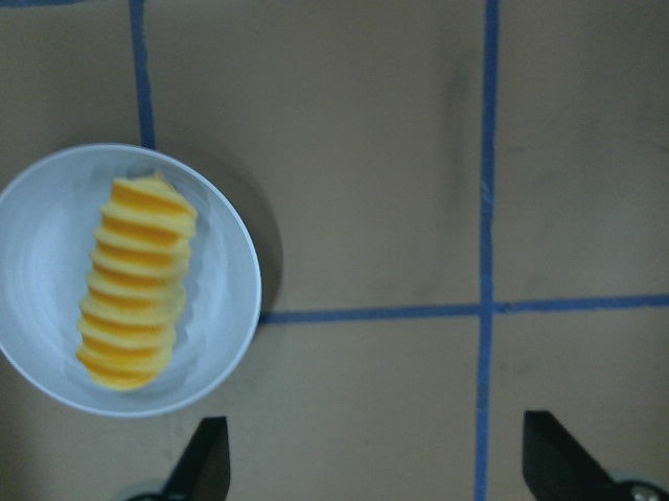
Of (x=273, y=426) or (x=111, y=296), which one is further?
(x=273, y=426)

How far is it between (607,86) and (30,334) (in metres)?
0.460

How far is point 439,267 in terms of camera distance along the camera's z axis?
0.365 m

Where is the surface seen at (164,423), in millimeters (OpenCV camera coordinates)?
(-142, 142, 389)

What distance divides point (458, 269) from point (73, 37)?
320 mm

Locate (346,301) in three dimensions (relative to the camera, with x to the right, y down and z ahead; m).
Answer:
(0.004, 0.041, 0.370)

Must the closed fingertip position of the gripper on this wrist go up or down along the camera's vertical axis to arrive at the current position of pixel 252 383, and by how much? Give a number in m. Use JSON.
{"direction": "down", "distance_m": 0.048}

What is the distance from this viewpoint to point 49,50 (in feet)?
1.097

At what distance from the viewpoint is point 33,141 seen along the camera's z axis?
0.347 metres

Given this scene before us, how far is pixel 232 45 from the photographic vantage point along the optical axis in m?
0.335

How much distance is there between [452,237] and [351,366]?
0.127 metres

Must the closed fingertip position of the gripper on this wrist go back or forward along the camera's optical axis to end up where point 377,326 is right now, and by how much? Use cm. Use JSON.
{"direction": "forward", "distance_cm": 21.4}

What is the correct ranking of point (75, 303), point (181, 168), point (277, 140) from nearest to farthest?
1. point (181, 168)
2. point (277, 140)
3. point (75, 303)

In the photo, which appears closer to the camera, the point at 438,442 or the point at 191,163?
the point at 191,163

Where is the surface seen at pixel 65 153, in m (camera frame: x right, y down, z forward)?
(-0.184, -0.062, 0.321)

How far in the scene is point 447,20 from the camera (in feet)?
1.091

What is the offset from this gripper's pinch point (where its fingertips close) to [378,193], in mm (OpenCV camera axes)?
(17, -99, 195)

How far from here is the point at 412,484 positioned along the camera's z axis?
399 mm

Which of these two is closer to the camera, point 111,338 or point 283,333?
point 111,338

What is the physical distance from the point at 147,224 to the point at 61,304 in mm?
116

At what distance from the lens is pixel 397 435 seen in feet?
1.281

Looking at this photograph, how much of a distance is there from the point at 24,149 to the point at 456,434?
39.4 cm

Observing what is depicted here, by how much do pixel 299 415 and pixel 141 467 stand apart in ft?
0.454

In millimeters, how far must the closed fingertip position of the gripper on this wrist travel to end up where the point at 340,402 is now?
235

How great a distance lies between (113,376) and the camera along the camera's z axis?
343mm

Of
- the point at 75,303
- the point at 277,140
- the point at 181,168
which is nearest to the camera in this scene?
the point at 181,168

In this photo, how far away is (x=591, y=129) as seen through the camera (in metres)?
0.347
